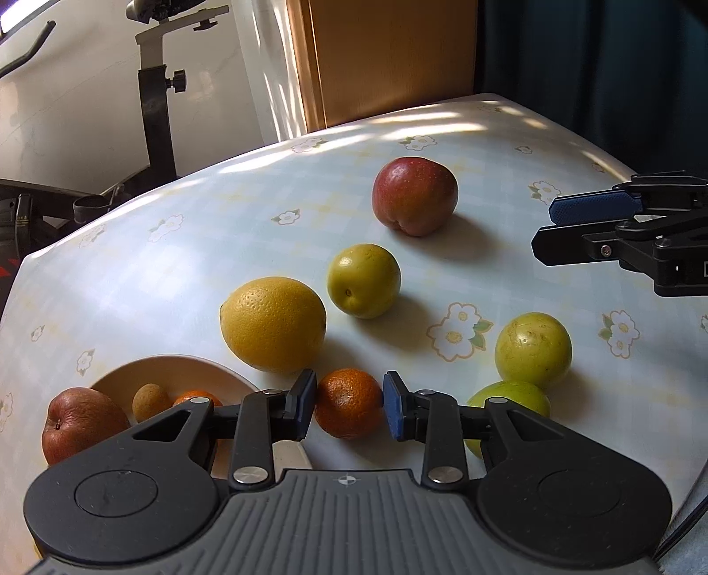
The physical width of the green-yellow fruit @ (365, 274) comes out to 45 mm.
For the red apple @ (414, 196), the width is 65 mm.
The range from the camera to the red apple @ (414, 196) is 227 mm.
